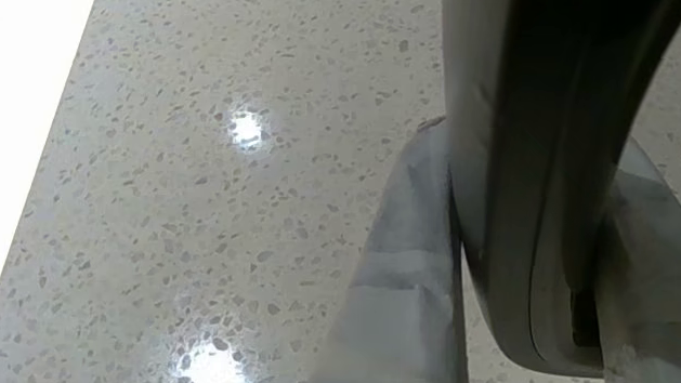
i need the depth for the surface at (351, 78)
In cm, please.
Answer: approx. 29.6 centimeters
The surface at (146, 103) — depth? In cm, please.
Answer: approx. 30.6 centimeters
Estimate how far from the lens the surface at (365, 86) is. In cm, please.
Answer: approx. 29.2 centimeters
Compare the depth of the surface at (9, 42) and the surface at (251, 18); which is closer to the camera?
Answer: the surface at (251, 18)
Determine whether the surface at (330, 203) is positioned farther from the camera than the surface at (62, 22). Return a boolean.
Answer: false
